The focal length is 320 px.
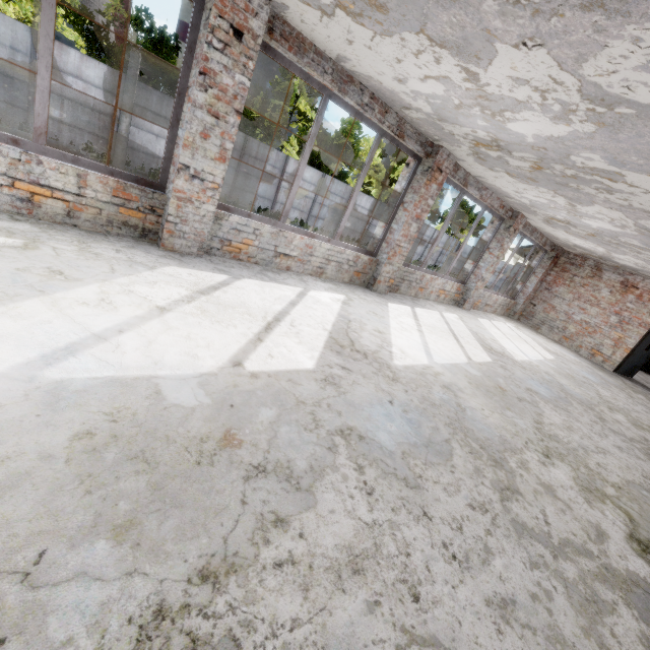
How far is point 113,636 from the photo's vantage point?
1.10 metres

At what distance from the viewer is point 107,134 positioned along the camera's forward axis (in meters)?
14.8

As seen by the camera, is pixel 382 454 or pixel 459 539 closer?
pixel 459 539

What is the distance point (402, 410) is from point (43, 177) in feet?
15.2

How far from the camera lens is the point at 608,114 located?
305cm

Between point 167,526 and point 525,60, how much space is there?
4267mm

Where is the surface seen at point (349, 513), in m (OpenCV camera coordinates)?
(0.15, 1.11, 1.92)

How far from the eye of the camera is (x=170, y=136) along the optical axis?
13.6 ft

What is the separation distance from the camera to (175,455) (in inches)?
70.7

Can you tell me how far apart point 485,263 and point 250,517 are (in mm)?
10311

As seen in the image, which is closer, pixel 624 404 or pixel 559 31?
pixel 559 31

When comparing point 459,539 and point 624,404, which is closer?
point 459,539

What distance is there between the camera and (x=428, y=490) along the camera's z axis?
236 cm

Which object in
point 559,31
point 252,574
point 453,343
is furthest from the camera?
point 453,343

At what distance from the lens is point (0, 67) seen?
12180 millimetres

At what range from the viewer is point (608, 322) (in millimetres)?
11664

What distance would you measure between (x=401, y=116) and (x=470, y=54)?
286cm

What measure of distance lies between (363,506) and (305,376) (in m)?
1.31

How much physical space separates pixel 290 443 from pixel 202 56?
426cm

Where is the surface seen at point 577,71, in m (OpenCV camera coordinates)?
(2.08, -2.09, 2.68)

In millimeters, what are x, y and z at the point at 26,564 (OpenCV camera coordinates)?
(-1078, 865, 1176)

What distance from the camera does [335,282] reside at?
682cm

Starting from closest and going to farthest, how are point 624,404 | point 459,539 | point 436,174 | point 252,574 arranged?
1. point 252,574
2. point 459,539
3. point 436,174
4. point 624,404
